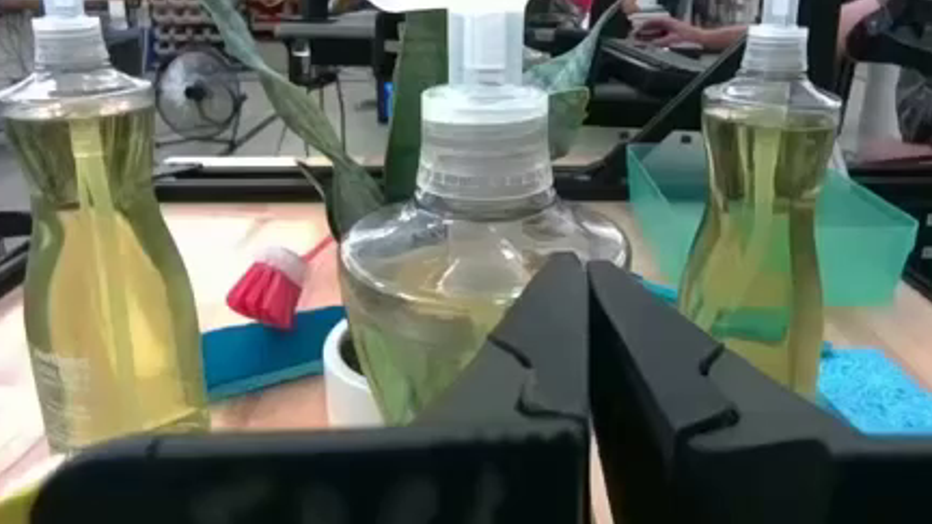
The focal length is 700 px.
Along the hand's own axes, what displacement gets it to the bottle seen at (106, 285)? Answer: The hand-frame displacement from the fingertips to the bottle seen at (106, 285) is 203 millimeters to the left, 104 millimeters down and 182 millimeters forward.
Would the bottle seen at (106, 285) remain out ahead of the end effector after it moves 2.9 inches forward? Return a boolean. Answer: True
